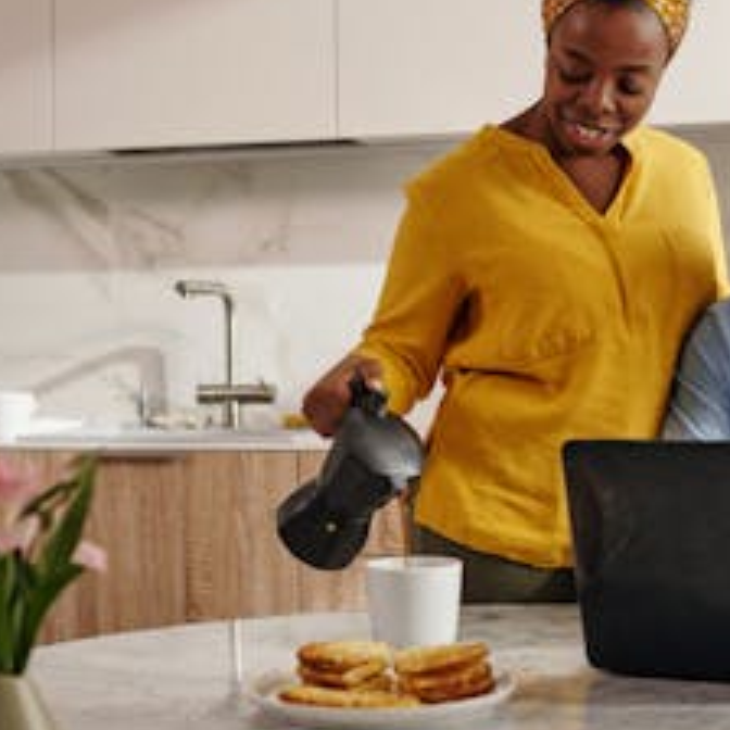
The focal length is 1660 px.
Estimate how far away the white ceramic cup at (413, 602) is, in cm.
137.8
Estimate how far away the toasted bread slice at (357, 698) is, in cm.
122.7
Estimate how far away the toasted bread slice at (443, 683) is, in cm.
124.3
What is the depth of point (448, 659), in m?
1.263
